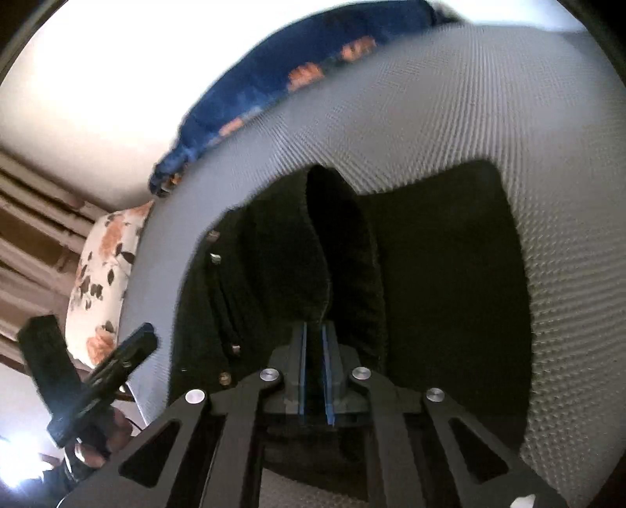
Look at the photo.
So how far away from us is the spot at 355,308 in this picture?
133mm.
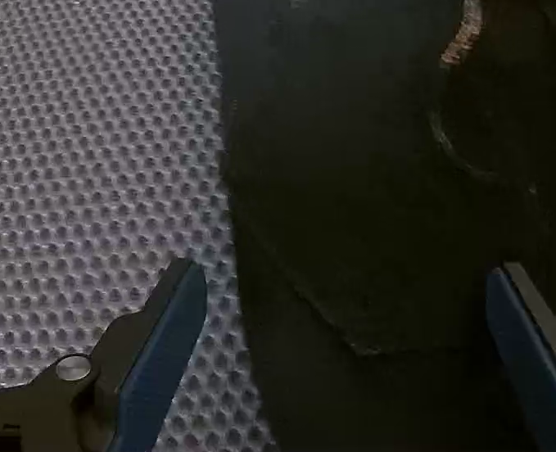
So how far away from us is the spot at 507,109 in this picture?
139mm.
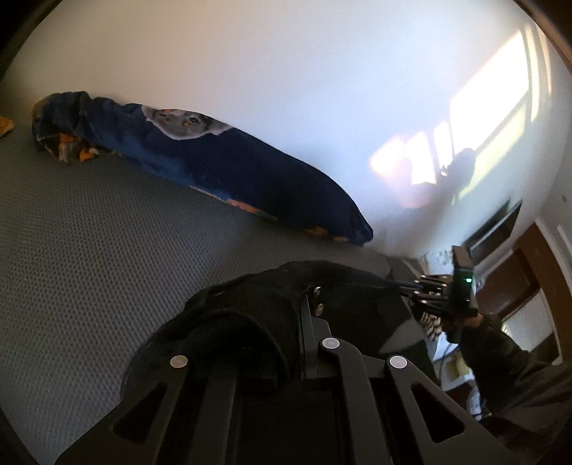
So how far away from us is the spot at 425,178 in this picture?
575mm.
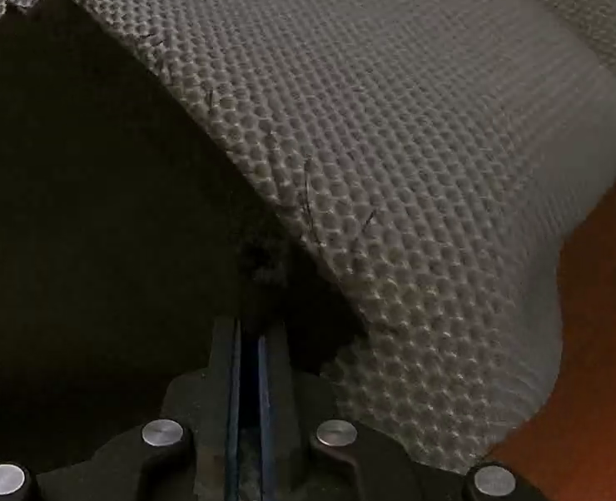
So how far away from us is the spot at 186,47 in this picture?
172mm.
